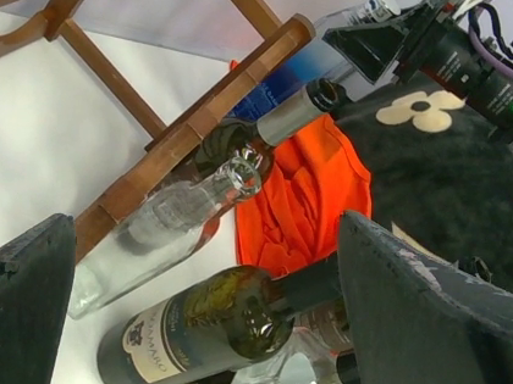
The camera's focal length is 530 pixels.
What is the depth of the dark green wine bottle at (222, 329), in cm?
38.6
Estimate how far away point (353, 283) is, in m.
0.129
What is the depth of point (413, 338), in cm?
9.3
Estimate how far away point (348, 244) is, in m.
0.134
